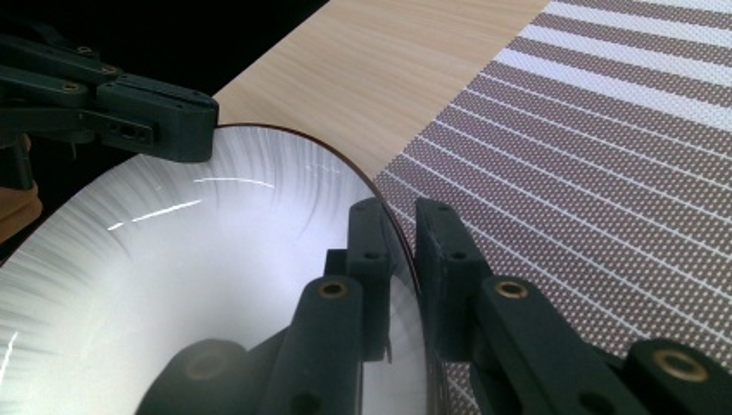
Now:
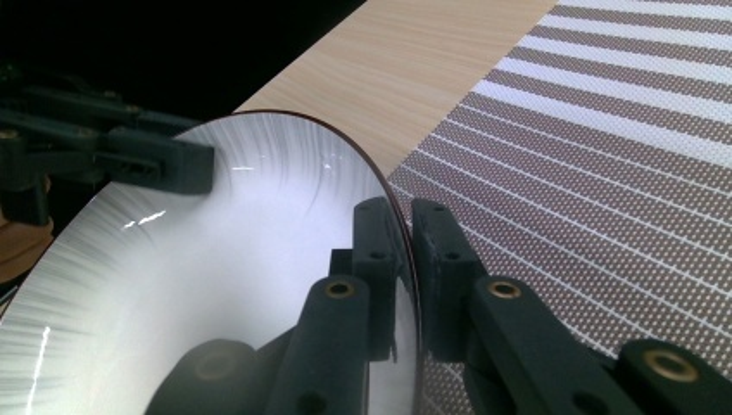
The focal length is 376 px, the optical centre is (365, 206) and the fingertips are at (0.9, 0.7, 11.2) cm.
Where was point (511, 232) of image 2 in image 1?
[515, 230]
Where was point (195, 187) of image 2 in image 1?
[193, 156]
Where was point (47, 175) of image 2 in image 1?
[27, 135]
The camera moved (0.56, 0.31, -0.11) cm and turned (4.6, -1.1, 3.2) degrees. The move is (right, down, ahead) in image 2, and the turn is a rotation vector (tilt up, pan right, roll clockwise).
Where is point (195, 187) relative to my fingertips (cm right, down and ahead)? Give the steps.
Match in image 1: (193, 156)
Lens distortion: small
With the camera's turn undone = (193, 156) rotated by (-4.6, 1.1, -3.2) degrees = (201, 196)
Parallax in y = 196 − 187 = 9 px, too small to triangulate
Depth ≈ 16.5 cm
Right of the camera = (x − centre x) × depth / focal length = (195 − 365) × 16.5 / 376 = -7.5 cm
Down from the camera = (y − centre y) × depth / focal length = (187 − 206) × 16.5 / 376 = -0.8 cm
From the fingertips = (right, down, depth) − fingertips = (-7.5, -0.8, 16.5) − (0.9, 0.7, 11.2) = (-8.4, -1.5, 5.3) cm
Between the fingers? no
